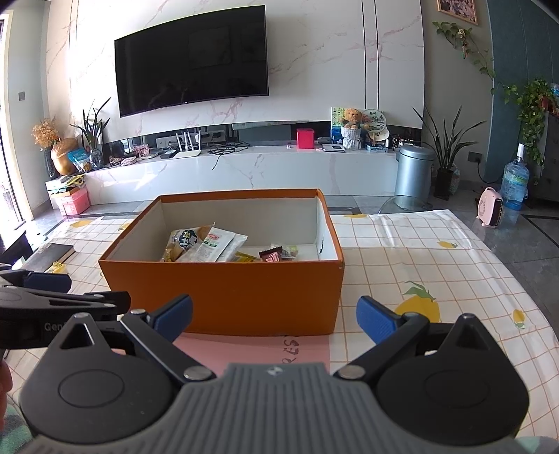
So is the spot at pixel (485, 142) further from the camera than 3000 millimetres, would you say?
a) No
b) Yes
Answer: a
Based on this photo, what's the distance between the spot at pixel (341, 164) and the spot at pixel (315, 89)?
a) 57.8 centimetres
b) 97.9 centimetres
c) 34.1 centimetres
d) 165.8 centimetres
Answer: a
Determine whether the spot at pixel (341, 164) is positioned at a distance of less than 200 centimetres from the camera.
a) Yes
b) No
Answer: a
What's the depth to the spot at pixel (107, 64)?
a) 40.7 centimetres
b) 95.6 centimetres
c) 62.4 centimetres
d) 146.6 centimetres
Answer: d
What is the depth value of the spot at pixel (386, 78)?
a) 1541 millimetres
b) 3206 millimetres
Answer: a
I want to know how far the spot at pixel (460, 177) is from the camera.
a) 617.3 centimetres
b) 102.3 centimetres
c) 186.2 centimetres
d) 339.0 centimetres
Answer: c
